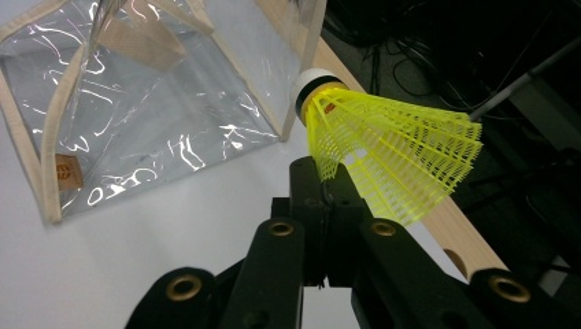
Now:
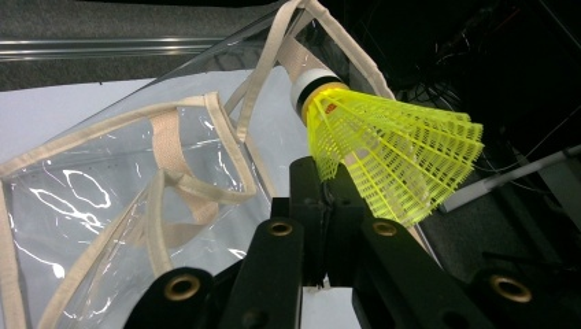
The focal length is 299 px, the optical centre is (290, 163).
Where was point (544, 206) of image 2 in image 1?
[523, 137]
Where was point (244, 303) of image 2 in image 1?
on the gripper
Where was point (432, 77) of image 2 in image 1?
[400, 30]
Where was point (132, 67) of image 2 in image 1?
hidden
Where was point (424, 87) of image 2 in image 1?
[393, 40]
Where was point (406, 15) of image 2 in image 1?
out of view
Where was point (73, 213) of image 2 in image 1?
hidden
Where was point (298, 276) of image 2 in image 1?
on the gripper
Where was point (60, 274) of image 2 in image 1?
hidden
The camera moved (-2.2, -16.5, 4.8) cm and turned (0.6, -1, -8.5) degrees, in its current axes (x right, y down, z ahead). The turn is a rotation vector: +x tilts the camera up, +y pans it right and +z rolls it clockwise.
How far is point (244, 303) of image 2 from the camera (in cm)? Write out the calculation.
Same point in image 1: it moves with the camera, so can't triangulate
Estimated depth ≈ 5.0 cm
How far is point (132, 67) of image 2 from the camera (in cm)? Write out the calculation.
Same point in image 1: hidden, so can't triangulate
Estimated depth ≈ 112.7 cm
